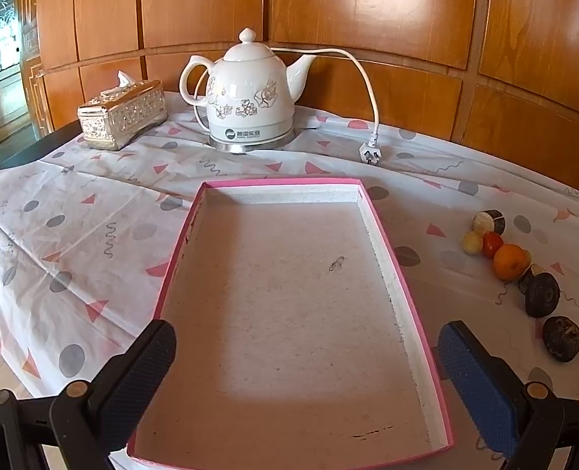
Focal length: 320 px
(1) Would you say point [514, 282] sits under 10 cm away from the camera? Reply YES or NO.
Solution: NO
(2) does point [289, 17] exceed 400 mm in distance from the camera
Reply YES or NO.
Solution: YES
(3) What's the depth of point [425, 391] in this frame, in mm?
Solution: about 175 mm
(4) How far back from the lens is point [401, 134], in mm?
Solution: about 498 mm
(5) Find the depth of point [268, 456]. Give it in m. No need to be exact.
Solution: about 0.16 m
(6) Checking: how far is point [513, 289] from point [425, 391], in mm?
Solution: about 176 mm
